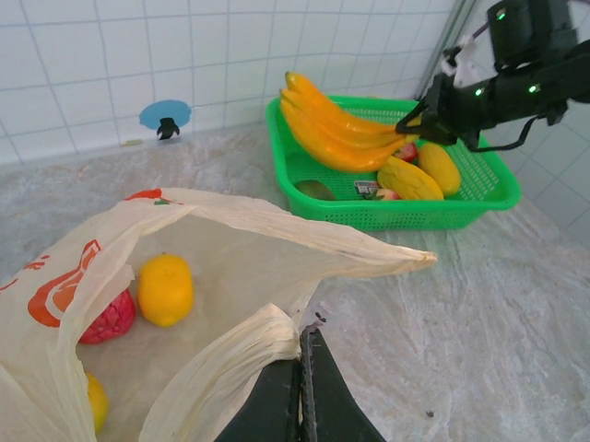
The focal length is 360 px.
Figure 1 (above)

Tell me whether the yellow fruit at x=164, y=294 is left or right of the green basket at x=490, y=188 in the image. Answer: Left.
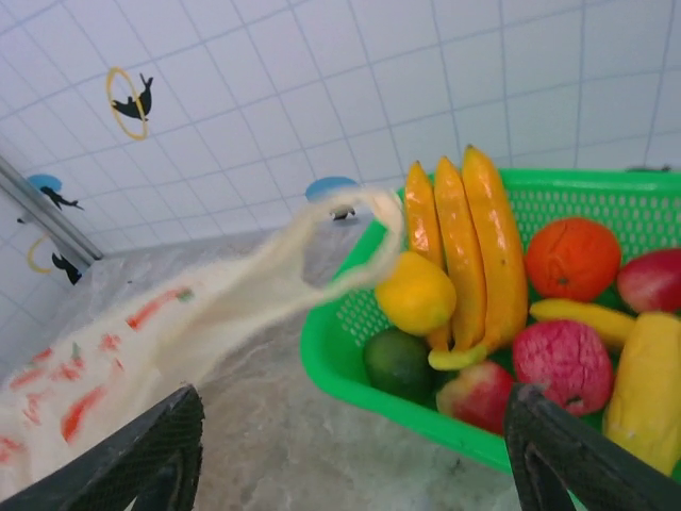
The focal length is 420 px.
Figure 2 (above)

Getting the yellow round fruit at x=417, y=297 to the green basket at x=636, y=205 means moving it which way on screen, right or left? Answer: Right.
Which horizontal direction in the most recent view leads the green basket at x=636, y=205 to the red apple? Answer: Left.
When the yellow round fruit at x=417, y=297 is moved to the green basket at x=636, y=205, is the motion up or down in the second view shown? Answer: Up.
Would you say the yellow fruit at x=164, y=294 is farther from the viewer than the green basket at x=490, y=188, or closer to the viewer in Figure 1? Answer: Closer.
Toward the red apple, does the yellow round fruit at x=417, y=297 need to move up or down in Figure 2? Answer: Down.
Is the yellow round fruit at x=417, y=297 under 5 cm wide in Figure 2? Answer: No.
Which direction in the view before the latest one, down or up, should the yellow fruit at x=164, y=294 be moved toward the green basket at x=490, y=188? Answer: Up.
